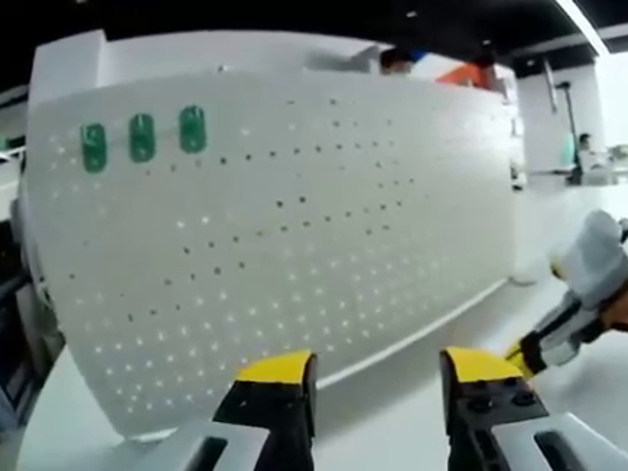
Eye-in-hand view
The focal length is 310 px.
The estimated depth of the white table at x=384, y=463 from the camera is 220 mm.
Along the camera's viewing axis, the spot at pixel x=485, y=270 is 480 mm out.
The estimated distance from the spot at pixel x=557, y=55 to the white table at x=384, y=463 is 5947 mm.
